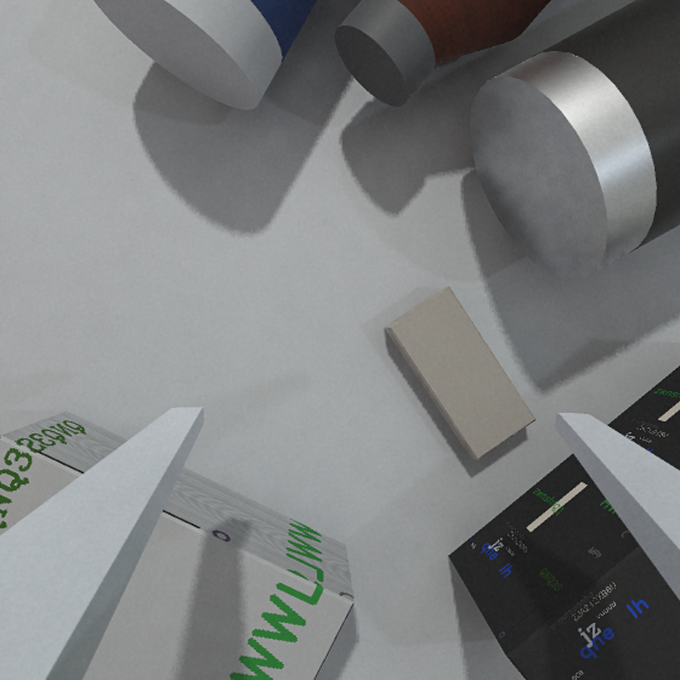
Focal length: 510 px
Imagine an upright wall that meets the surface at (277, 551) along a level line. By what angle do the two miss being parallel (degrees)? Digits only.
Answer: 0
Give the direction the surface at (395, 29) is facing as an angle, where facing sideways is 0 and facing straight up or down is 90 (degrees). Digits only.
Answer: 84
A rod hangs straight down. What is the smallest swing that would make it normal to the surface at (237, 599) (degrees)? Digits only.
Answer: 0
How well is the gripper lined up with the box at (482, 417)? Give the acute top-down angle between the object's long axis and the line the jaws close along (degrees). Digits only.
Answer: 55
